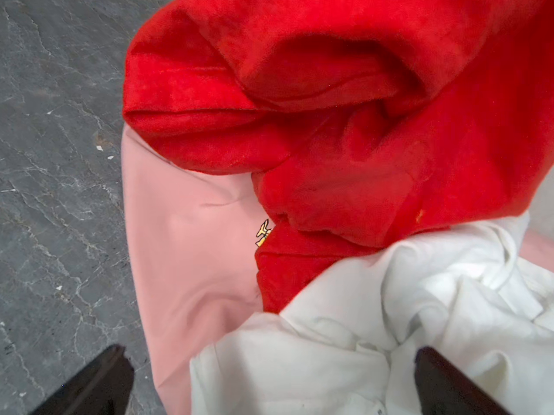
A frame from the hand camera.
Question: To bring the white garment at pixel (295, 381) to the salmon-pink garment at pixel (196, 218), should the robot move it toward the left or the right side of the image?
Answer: Left

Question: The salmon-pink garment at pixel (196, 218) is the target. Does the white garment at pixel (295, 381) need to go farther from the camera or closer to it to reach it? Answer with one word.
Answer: Farther

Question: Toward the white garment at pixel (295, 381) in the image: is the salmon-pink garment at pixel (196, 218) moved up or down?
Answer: Down

